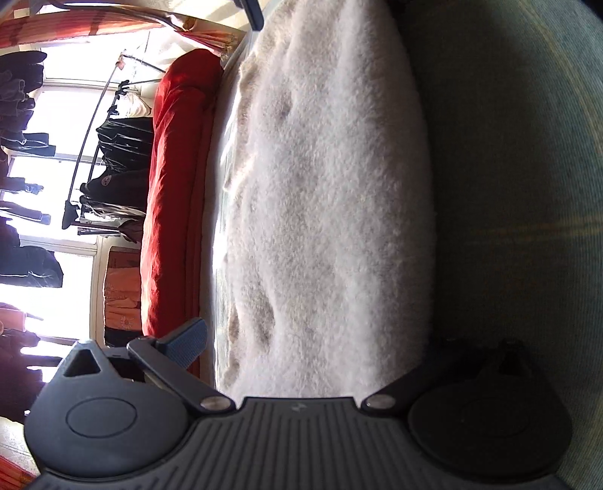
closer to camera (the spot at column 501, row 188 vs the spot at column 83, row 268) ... the spot at column 501, row 188
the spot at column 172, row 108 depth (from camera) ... 68.2 centimeters
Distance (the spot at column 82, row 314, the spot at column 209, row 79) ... 207.5 centimeters
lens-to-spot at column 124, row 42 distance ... 139.5 centimeters
